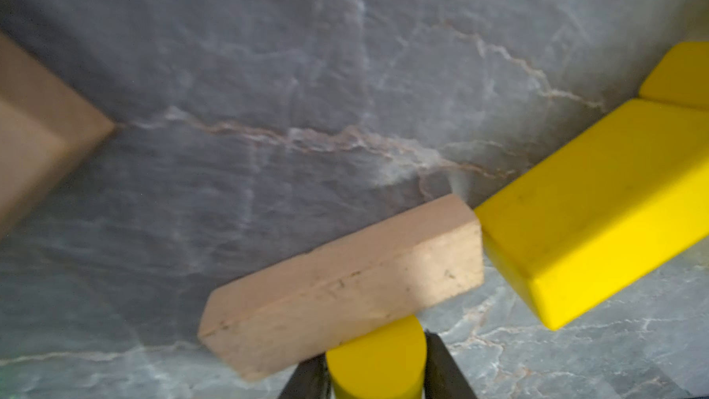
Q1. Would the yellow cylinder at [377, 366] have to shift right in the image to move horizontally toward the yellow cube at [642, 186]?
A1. yes

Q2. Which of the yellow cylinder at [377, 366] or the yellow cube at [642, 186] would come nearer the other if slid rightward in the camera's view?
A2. the yellow cylinder

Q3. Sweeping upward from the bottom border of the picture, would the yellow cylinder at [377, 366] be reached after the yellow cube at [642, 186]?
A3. no

